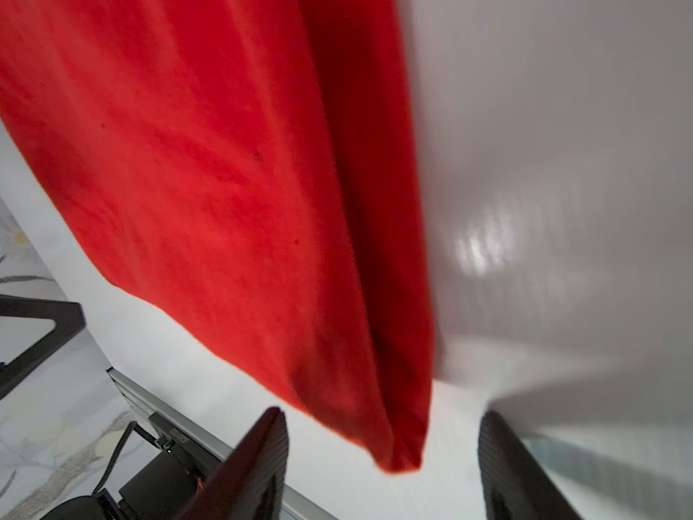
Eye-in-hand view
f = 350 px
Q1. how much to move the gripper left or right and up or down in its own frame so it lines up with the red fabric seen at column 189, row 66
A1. left by 4.2 centimetres / up by 8.5 centimetres

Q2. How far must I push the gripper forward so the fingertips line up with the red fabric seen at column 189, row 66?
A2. approximately 2.3 centimetres

